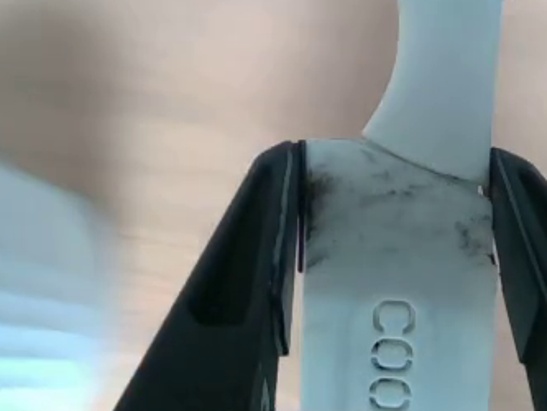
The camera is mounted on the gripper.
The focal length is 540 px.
> Give an estimate of the distance between the surface at (25, 161) and the surface at (206, 188). Use millimeters. Digits only.
148
> Find the distance between the surface at (505, 382) and the surface at (147, 244). Use millimeters. Digits only.
232
> Between the surface at (505, 382) and the surface at (147, 244), what's closest to the camera?
surface at (505, 382)
> What is the distance between the camera and the surface at (206, 188) in millimeters? Digits only.
348
> Tell me if the surface at (25, 161) is beyond 800 millimeters from the camera. Reply YES or NO.
NO
> does the surface at (155, 244) sit further than 300 millimeters away from the lens
Reply YES or NO.
YES
